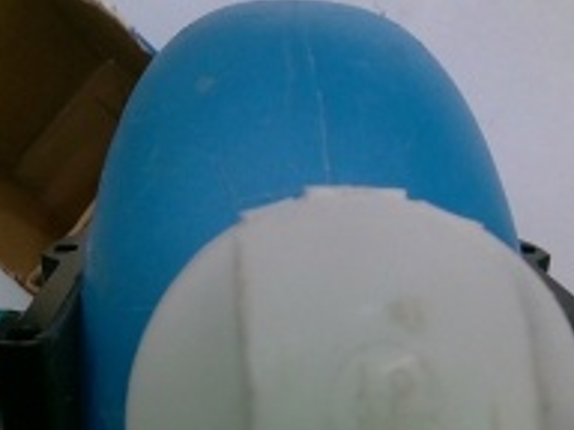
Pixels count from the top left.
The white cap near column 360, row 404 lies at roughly 5.5 centimeters from the camera.
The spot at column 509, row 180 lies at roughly 40.4 centimeters from the camera.
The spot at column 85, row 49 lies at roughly 37.4 centimeters from the camera.
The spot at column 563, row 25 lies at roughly 41.3 centimeters from the camera.
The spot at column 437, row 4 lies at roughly 41.3 centimeters from the camera.
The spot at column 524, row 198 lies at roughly 40.3 centimeters from the camera.
